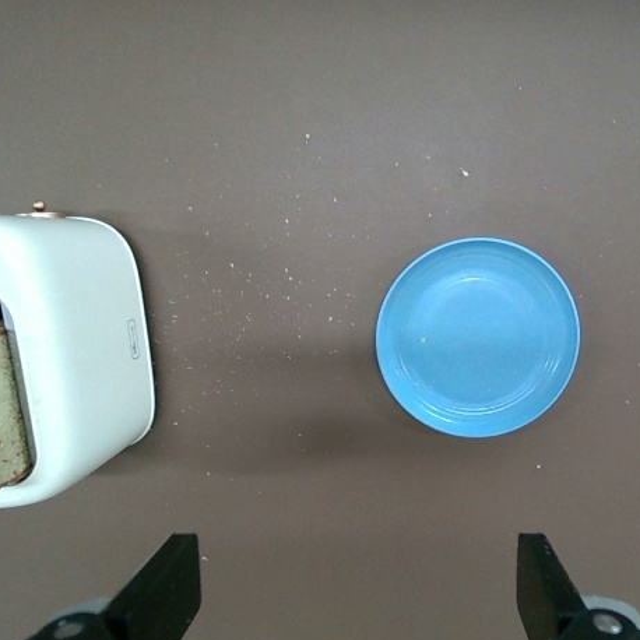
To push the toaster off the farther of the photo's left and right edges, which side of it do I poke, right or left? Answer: left
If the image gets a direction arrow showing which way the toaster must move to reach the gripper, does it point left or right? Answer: right
